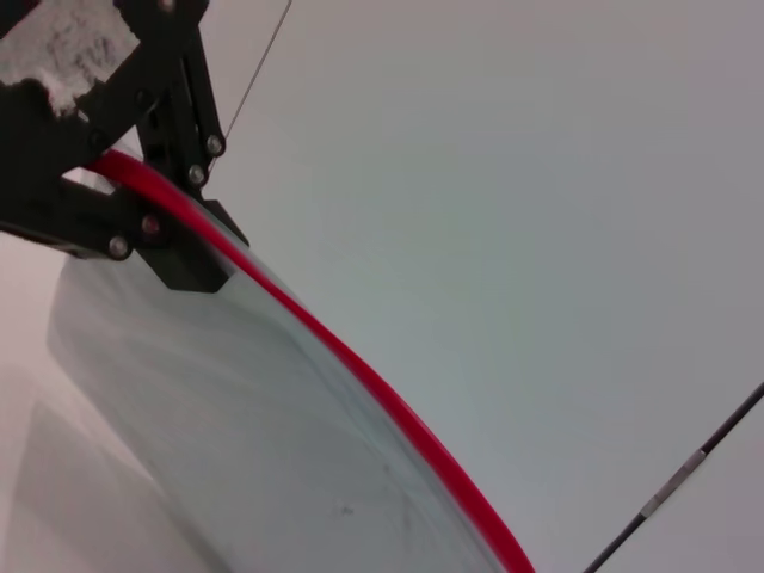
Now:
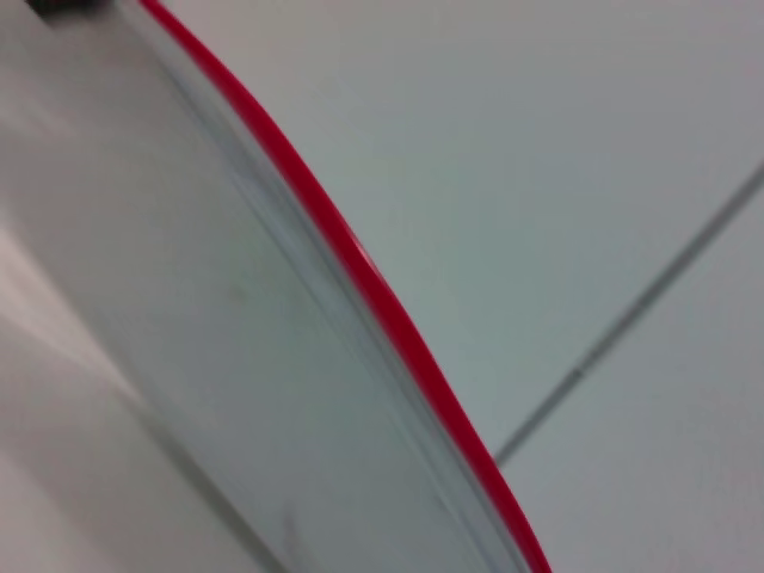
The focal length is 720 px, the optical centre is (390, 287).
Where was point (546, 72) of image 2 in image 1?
[629, 233]
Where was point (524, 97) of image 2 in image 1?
[608, 256]
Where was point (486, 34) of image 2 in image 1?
[571, 196]
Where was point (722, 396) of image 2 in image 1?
out of view
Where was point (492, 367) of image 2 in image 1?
[578, 517]
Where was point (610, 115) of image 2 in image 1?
[693, 276]
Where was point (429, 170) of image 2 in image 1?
[514, 318]
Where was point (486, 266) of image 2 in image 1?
[571, 415]
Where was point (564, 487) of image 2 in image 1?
out of view
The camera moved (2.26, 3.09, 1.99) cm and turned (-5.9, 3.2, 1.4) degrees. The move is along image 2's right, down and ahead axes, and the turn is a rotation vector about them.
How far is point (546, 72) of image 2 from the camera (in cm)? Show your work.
Same point in image 1: (629, 233)
Lens distortion: small
Without the rotation = (629, 233) rotated by (5.9, -3.2, -1.4) degrees = (586, 154)
Shift in y = 154 - 72 = 82 px
Pixels from centre = 154 - 287 = -133 px
Depth = (focal length · move down - pixels from centre · move ahead) / shift = (720 · 3.09 - (-133) · 1.99) / 82 = (2224.8 - (-264.67)) / 82 = 2489.47 / 82 = 30.4 cm
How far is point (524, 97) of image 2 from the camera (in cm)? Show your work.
Same point in image 1: (608, 256)
Lens distortion: small
Without the rotation = (608, 256) rotated by (5.9, -3.2, -1.4) degrees = (565, 177)
Shift in y = 177 - 97 = 80 px
Pixels from centre = 177 - 287 = -110 px
Depth = (focal length · move down - pixels from centre · move ahead) / shift = (720 · 3.09 - (-110) · 1.99) / 80 = (2224.8 - (-218.9)) / 80 = 2443.7 / 80 = 30.5 cm
